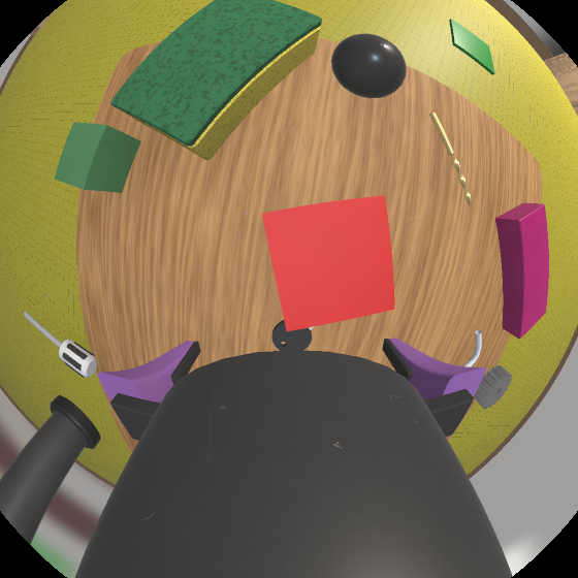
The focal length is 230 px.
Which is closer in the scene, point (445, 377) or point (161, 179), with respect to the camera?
point (445, 377)

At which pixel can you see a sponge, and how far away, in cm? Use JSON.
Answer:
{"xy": [218, 70], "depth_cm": 6.8}

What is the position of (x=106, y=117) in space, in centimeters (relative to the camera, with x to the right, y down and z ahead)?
(-13.6, -12.8, 9.4)

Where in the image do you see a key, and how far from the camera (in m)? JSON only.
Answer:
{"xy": [291, 338], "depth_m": 0.141}

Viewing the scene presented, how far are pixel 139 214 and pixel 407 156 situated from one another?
175 millimetres

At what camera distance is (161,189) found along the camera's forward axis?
116 millimetres

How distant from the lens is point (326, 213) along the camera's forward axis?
79 millimetres

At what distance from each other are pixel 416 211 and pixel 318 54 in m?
0.126

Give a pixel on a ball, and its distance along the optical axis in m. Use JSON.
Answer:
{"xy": [368, 65], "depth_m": 0.066}

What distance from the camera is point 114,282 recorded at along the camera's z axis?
5.16 inches

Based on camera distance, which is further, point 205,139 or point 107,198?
point 107,198

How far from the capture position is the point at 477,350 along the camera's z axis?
0.152 meters

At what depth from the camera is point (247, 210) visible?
12.2 centimetres

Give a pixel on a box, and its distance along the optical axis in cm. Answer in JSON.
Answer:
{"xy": [523, 266], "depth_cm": 10.8}

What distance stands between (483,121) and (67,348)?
16.05 inches

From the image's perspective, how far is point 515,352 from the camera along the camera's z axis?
0.166 m

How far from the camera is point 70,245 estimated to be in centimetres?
12.1

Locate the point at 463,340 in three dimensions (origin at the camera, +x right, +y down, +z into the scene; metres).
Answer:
(0.152, 0.045, 0.153)

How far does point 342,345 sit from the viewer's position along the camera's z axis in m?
0.148

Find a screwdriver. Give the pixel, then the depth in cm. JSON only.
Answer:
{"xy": [70, 352], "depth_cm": 12.9}

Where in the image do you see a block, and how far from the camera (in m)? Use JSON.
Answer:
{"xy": [96, 158], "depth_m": 0.076}

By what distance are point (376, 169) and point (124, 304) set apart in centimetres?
19.3
